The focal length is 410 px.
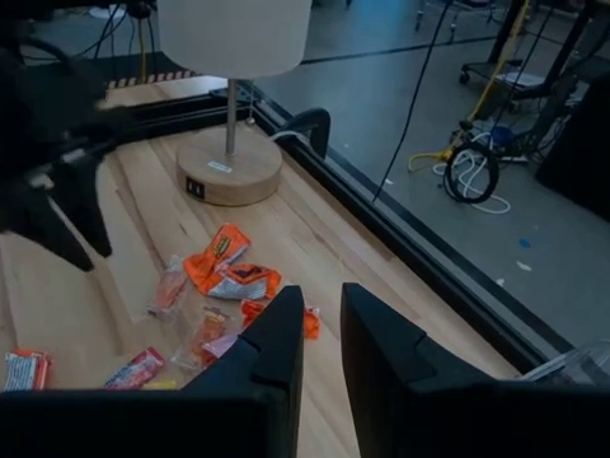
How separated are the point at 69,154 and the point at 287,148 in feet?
1.205

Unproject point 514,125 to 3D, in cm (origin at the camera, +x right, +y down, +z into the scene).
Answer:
(133.0, -66.2, 274.4)

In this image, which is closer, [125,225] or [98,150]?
[98,150]

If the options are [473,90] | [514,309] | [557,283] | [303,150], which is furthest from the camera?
[473,90]

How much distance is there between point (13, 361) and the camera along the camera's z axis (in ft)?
0.991

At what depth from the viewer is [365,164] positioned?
222.9cm

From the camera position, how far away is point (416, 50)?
3742mm

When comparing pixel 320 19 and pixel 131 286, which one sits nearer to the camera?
pixel 131 286

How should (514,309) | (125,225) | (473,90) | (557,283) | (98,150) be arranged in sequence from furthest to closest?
(473,90), (557,283), (514,309), (125,225), (98,150)

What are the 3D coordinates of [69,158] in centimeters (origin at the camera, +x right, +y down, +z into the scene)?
(-17.1, -5.1, 28.5)

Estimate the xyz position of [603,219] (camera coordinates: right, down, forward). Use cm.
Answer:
(145.2, -4.6, 212.6)

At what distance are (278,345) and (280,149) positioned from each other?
566 mm

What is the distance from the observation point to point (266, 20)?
37.8cm

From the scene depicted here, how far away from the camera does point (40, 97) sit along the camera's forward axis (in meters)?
0.232

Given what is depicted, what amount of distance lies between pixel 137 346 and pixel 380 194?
178.4cm

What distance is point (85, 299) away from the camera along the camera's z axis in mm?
379

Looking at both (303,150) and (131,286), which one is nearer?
(131,286)

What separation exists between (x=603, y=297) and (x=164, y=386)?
75.17 inches

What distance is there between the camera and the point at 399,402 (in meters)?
0.063

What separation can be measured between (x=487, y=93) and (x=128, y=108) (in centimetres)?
248.9

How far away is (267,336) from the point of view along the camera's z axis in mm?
75

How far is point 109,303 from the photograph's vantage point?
381 mm

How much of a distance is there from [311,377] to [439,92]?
3.110 meters
